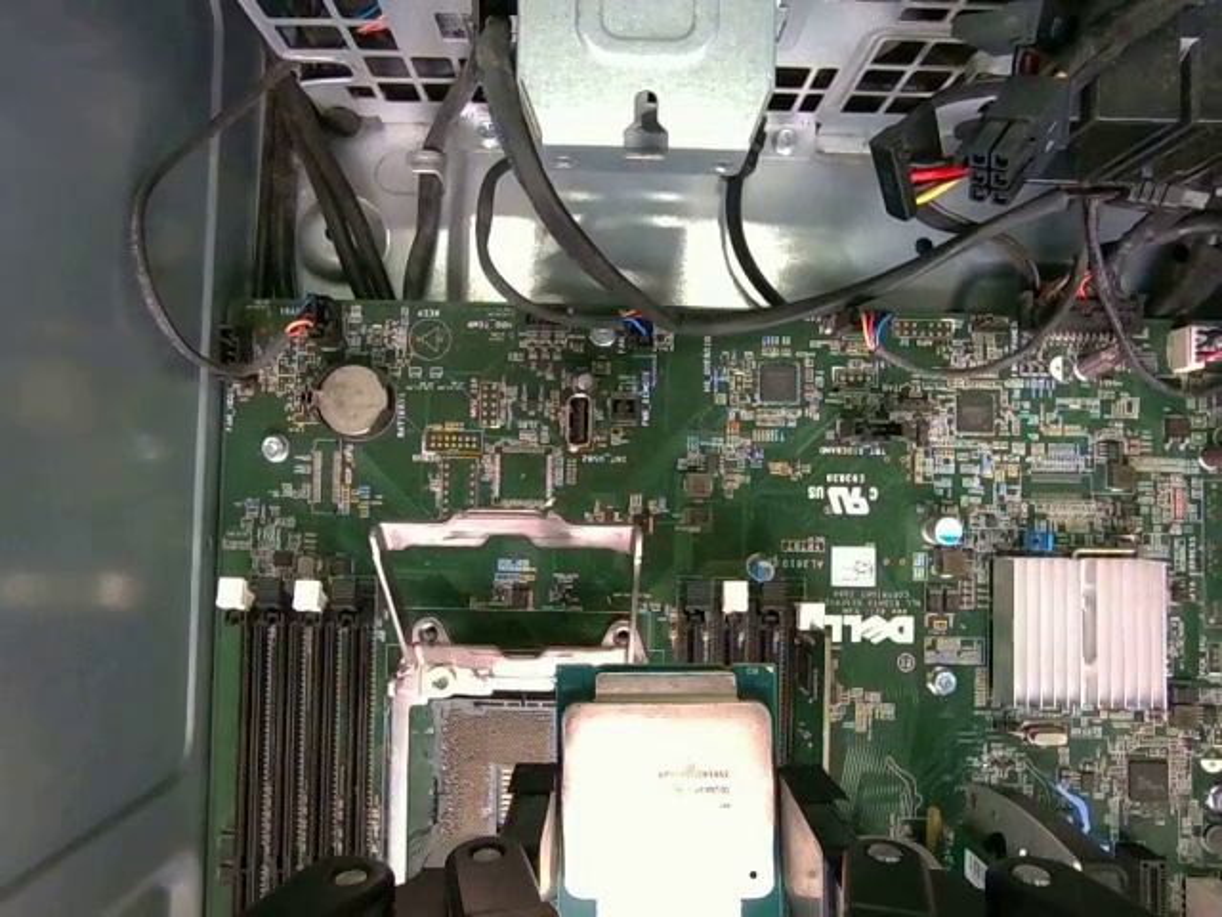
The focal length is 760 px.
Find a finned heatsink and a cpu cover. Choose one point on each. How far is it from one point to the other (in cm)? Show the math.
Finned heatsink: at (1079, 631), depth ~ 20.9 cm
Cpu cover: at (505, 530), depth ~ 21.7 cm
Difference across the image ~ 16.4 cm
Depth difference = 21.7 - 20.9 = 0.8 cm
Distance = sqrt(difference across the image**2 + depth difference**2) = sqrt(16.4**2 + 0.8**2) = 16.4 cm
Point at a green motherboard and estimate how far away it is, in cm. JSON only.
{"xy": [841, 440], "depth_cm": 22.0}
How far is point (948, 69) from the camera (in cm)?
20.4
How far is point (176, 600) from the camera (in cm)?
20.2
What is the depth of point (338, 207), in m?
0.230
